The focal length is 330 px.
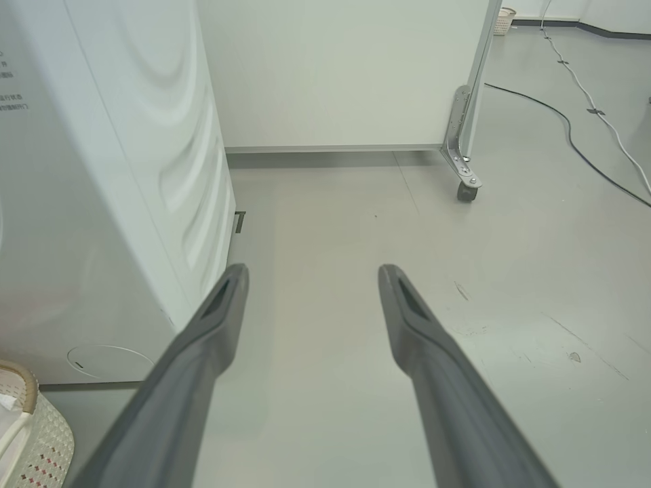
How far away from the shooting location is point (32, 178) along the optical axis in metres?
0.236

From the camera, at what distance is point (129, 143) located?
29.9 cm

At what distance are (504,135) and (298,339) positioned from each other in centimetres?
108.1

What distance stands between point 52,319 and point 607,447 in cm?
74.0

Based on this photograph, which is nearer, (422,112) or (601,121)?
(422,112)

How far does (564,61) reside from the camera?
2006 millimetres

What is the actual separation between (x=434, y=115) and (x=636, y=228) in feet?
1.860

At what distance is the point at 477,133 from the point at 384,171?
1.478 feet

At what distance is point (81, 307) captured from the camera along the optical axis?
33.7 centimetres

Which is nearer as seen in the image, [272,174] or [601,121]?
[272,174]

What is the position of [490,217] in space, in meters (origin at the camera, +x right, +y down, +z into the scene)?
(0.403, -0.067, 0.856)

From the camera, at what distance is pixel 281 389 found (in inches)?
19.77

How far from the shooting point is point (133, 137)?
1.009 ft

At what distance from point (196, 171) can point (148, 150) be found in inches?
6.56

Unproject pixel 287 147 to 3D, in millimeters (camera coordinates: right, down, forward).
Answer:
(-107, -261, 904)

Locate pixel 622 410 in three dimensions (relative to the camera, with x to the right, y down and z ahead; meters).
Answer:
(0.448, 0.251, 0.500)

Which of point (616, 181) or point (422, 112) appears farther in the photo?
point (616, 181)

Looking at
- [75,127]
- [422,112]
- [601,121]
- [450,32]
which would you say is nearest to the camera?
[75,127]

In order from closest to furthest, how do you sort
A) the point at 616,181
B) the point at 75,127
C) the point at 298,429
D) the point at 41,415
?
the point at 75,127, the point at 41,415, the point at 298,429, the point at 616,181

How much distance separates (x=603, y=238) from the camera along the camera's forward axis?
2.668 ft

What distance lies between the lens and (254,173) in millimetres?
987

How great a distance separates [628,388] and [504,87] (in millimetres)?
1498

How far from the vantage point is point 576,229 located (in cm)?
83.6
